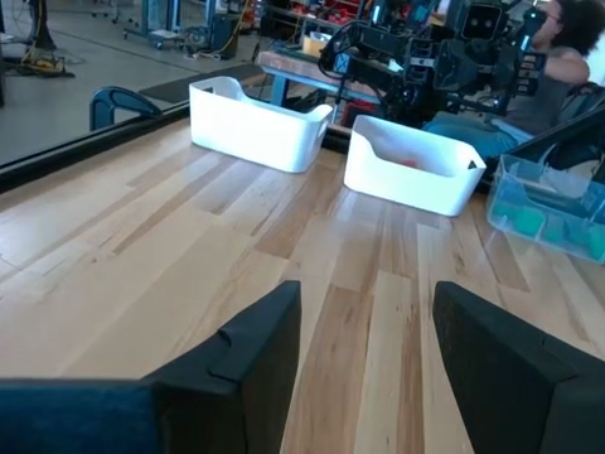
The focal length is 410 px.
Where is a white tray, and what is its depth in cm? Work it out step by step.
Pixel: (434, 187)
Edge pixels: (349, 150), (475, 185)
Span in the image = sqrt((475 - 349)^2 + (185 - 150)^2) = 131 px
True span ≈ 17.9 cm
Distance = focal length * true span / span in the image = 410 * 17.9 / 131 = 56.0 cm
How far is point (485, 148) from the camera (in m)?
0.714
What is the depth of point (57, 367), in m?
0.243
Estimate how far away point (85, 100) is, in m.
3.123
